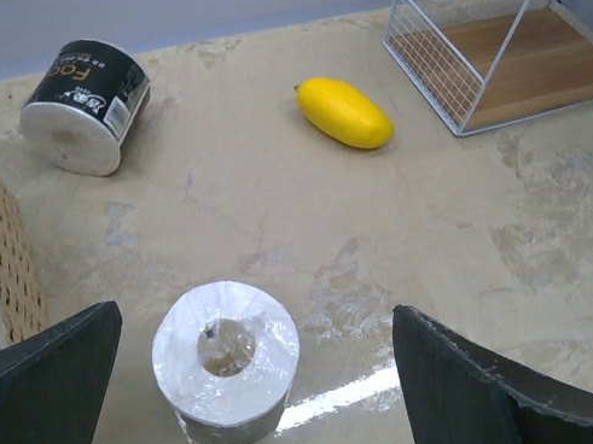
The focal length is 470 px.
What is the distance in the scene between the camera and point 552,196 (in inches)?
21.70

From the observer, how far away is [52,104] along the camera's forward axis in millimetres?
427

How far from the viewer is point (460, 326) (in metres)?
0.45

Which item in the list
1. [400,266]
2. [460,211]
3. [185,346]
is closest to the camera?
[185,346]

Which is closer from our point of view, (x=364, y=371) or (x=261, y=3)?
(x=364, y=371)

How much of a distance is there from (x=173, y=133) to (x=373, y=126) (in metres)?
0.23

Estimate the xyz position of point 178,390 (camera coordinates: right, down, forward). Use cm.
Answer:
(-7.5, 10.6, 28.9)

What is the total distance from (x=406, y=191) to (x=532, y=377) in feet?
1.49

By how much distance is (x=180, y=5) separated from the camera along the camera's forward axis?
2.009 ft

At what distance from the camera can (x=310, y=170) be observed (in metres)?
0.54

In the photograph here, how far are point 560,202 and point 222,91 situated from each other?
425 millimetres

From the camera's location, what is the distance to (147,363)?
0.40 m

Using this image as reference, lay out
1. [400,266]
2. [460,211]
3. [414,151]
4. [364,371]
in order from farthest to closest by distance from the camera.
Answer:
[414,151], [460,211], [400,266], [364,371]

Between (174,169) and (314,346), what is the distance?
249 millimetres

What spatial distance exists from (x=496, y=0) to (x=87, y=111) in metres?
0.67

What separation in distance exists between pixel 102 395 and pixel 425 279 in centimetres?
39.0

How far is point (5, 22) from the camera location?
0.54m

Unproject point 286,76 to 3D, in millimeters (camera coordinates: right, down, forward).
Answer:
(-13, -191, 626)

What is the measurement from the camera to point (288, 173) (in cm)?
53.4

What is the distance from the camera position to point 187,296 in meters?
0.33

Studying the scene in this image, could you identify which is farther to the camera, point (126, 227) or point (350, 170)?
point (350, 170)

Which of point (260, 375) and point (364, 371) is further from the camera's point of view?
point (364, 371)

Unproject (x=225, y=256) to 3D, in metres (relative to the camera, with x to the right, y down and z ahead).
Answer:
(-0.071, 0.034, 0.466)
